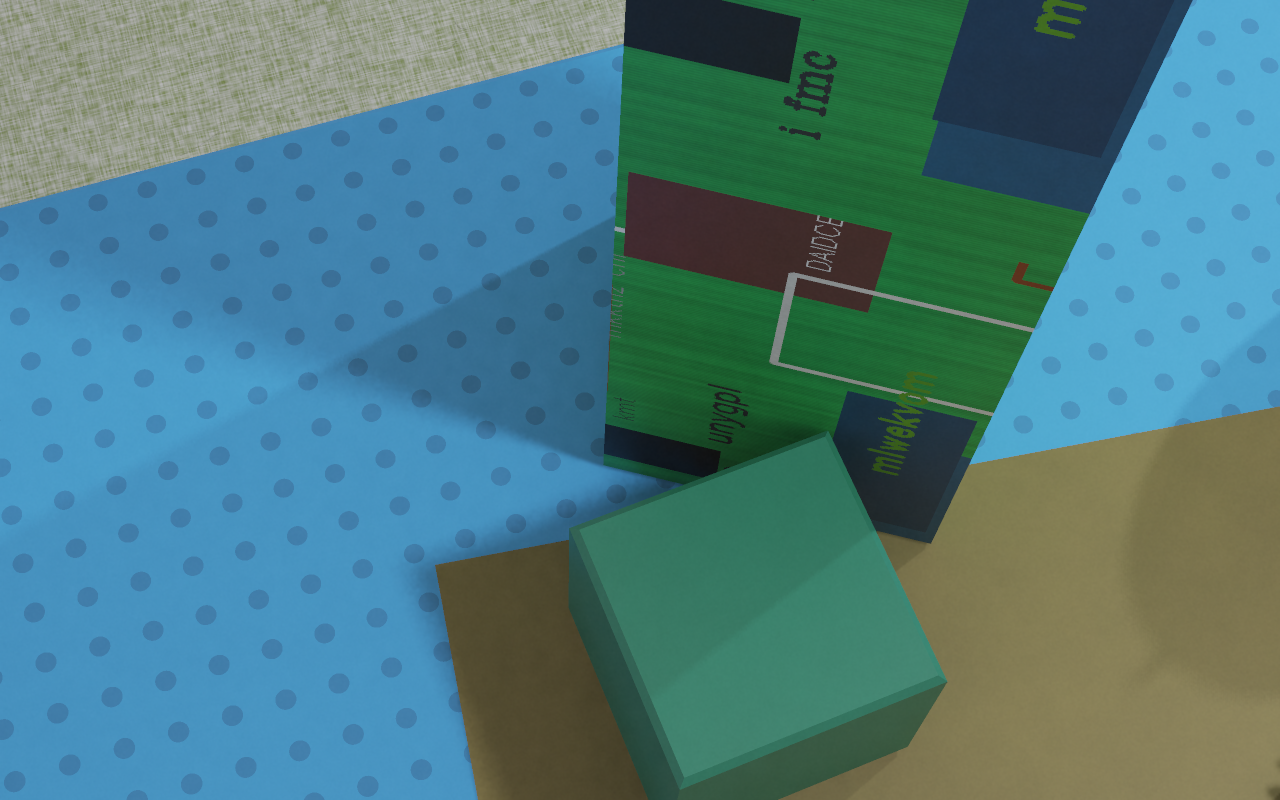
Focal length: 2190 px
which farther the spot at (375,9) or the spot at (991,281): The spot at (375,9).
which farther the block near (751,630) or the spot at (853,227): The block near (751,630).
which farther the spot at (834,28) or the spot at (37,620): The spot at (37,620).
